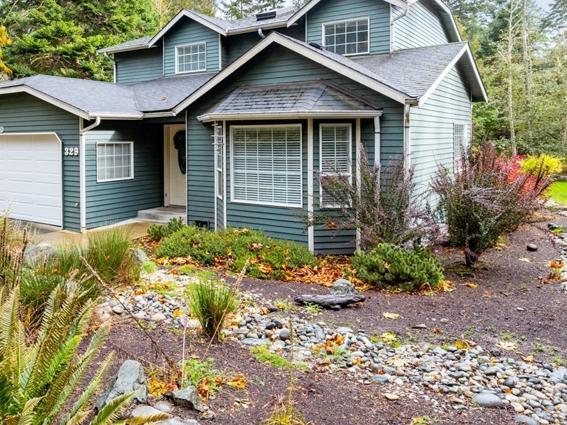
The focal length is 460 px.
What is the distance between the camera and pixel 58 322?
8.00ft

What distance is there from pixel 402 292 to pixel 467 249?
1728 mm

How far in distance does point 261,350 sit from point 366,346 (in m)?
1.10

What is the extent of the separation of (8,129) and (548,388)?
38.2 ft

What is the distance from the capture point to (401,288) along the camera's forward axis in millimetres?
7339

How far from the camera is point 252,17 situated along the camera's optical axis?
586 inches

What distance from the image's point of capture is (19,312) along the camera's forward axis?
350cm

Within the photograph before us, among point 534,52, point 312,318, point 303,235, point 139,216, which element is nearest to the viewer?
point 312,318

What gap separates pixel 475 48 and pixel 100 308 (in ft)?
96.8

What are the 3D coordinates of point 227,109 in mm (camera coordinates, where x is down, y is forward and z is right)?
(-2068, 9054, -1154)

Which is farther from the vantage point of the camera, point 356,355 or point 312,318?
point 312,318

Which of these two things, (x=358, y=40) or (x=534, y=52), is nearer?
(x=358, y=40)

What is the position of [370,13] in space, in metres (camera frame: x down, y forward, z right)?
(-5.18, 12.19, 2.13)

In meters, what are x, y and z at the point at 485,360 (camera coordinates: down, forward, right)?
(1.34, 5.24, 1.79)

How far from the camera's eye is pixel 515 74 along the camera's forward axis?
24728 millimetres

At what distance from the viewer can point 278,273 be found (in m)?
7.72

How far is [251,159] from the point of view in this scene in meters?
9.41

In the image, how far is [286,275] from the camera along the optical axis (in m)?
7.71

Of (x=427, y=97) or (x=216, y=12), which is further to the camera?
(x=216, y=12)

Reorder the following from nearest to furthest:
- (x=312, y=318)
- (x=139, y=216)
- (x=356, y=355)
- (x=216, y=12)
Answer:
(x=356, y=355), (x=312, y=318), (x=139, y=216), (x=216, y=12)

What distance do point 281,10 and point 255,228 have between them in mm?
8873

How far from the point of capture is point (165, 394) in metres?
3.53

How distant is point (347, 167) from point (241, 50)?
652 centimetres
